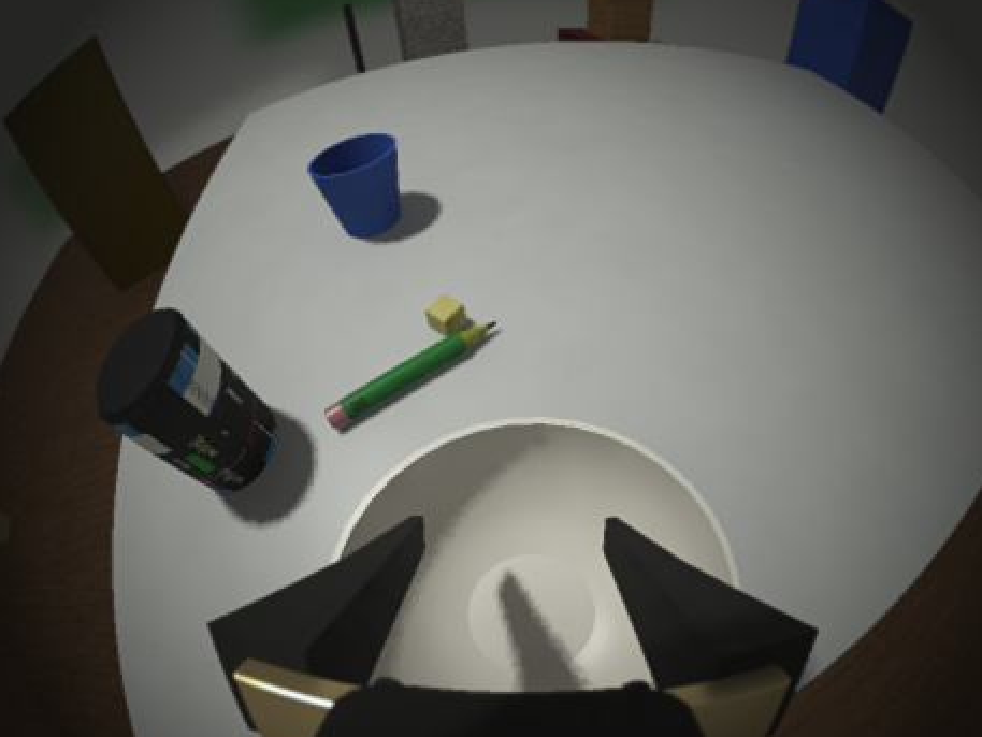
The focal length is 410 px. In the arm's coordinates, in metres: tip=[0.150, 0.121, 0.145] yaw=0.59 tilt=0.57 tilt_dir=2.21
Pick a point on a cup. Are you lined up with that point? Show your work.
Cup: pixel (362, 190)
Spot straight below the gripper: (518, 557)
Error right in the image ≈ -0.127 m
Error up in the image ≈ 0.265 m
Image right, in the arm's axes = (cos(yaw), sin(yaw)) = (cos(0.59), sin(0.59)) = (0.831, 0.556)
Image up, in the arm's axes = (-sin(yaw), cos(yaw)) = (-0.556, 0.831)
Move = error right · image right + error up · image up = -0.127 · (0.831, 0.556) + 0.265 · (-0.556, 0.831) = (-0.253, 0.150) m
Target = tip + move = (0.150, 0.121) + (-0.253, 0.150) = (-0.103, 0.271) m
Length of the move = √((-0.253)² + 0.150²) = 0.294 m
Lined up (within 0.02 m)? 0.294 ≥ 0.02, so no
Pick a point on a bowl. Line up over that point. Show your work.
Bowl: pixel (527, 555)
Spot straight below the gripper: (518, 557)
Error right in the image ≈ 0.005 m
Error up in the image ≈ 0.002 m
Image right, in the arm's axes = (cos(yaw), sin(yaw)) = (cos(0.59), sin(0.59)) = (0.831, 0.556)
Image up, in the arm's axes = (-sin(yaw), cos(yaw)) = (-0.556, 0.831)
Move = error right · image right + error up · image up = 0.005 · (0.831, 0.556) + 0.002 · (-0.556, 0.831) = (0.003, 0.004) m
Target = tip + move = (0.150, 0.121) + (0.003, 0.004) = (0.153, 0.125) m
Length of the move = √(0.003² + 0.004²) = 0.005 m
Already lined up (within 0.02 m)? 0.005 < 0.02, so yes
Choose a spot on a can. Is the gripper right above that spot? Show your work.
Can: pixel (185, 402)
Spot straight below the gripper: (518, 557)
Error right in the image ≈ -0.164 m
Error up in the image ≈ 0.047 m
Image right, in the arm's axes = (cos(yaw), sin(yaw)) = (cos(0.59), sin(0.59)) = (0.831, 0.556)
Image up, in the arm's axes = (-sin(yaw), cos(yaw)) = (-0.556, 0.831)
Move = error right · image right + error up · image up = -0.164 · (0.831, 0.556) + 0.047 · (-0.556, 0.831) = (-0.162, -0.052) m
Target = tip + move = (0.150, 0.121) + (-0.162, -0.052) = (-0.012, 0.069) m
Length of the move = √((-0.162)² + (-0.052)²) = 0.170 m
Lined up (within 0.02 m)? 0.170 ≥ 0.02, so no
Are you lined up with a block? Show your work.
Block: pixel (445, 314)
Spot straight below the gripper: (518, 557)
Error right in the image ≈ -0.048 m
Error up in the image ≈ 0.151 m
Image right, in the arm's axes = (cos(yaw), sin(yaw)) = (cos(0.59), sin(0.59)) = (0.831, 0.556)
Image up, in the arm's axes = (-sin(yaw), cos(yaw)) = (-0.556, 0.831)
Move = error right · image right + error up · image up = -0.048 · (0.831, 0.556) + 0.151 · (-0.556, 0.831) = (-0.124, 0.099) m
Target = tip + move = (0.150, 0.121) + (-0.124, 0.099) = (0.026, 0.220) m
Length of the move = √((-0.124)² + 0.099²) = 0.159 m
Lined up (within 0.02 m)? 0.159 ≥ 0.02, so no
